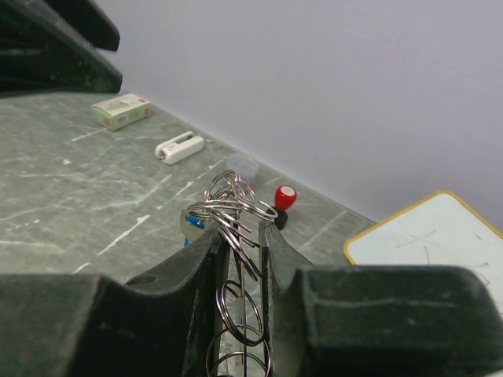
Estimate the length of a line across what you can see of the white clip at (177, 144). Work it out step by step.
True size ~ 4.5 cm
Edges: (174, 137), (184, 157)
Apparent size = sqrt((184 - 174)**2 + (157 - 137)**2) = 22 px
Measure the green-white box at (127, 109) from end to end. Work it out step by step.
True size ~ 12.1 cm
Edges: (93, 120), (150, 103)
Apparent size = sqrt((150 - 93)**2 + (120 - 103)**2) = 59 px
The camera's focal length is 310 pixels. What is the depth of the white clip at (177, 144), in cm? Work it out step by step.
Distance = focal length * true size / apparent size = 310 * 4.5 / 22 = 63.4 cm
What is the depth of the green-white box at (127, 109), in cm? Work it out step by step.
Distance = focal length * true size / apparent size = 310 * 12.1 / 59 = 63.6 cm
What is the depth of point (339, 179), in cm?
65.4
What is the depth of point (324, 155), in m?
0.642
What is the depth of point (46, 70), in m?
0.137
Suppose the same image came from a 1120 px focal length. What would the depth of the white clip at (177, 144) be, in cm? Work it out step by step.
Distance = focal length * true size / apparent size = 1120 * 4.5 / 22 = 229.1 cm
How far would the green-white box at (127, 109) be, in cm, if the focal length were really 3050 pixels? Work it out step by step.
Distance = focal length * true size / apparent size = 3050 * 12.1 / 59 = 625.5 cm
